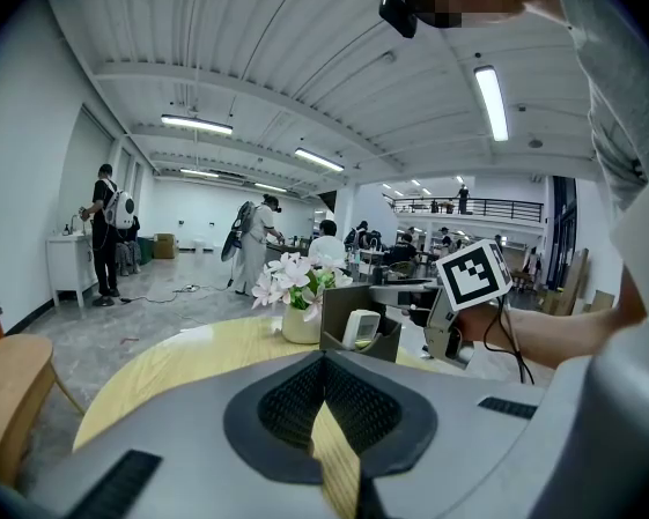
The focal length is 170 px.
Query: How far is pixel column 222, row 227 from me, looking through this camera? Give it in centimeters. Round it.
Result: Looks like 516 centimeters.
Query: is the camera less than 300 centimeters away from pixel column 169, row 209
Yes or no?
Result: No
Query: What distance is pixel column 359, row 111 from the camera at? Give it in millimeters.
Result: It's about 2137 millimeters away.
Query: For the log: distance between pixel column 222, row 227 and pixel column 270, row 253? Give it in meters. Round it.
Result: approx 3.42 meters
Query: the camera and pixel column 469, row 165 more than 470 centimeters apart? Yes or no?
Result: No
